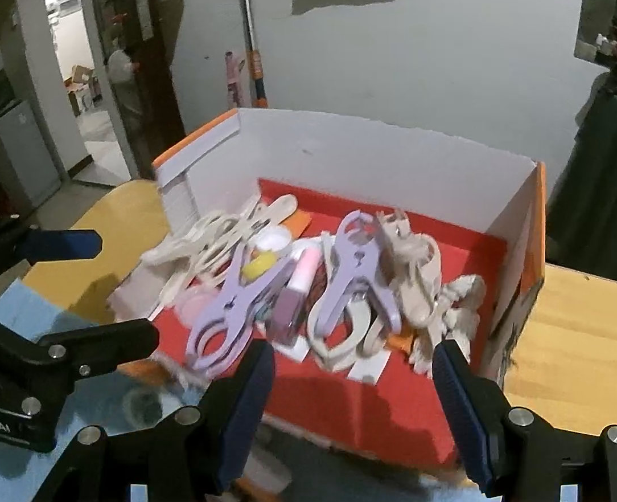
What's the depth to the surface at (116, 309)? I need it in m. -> 0.247
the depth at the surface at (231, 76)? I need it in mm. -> 1148
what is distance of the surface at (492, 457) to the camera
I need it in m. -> 0.060
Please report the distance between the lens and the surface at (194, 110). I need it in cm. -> 135.9
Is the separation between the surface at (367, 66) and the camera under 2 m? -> yes
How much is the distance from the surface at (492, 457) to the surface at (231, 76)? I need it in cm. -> 132.3
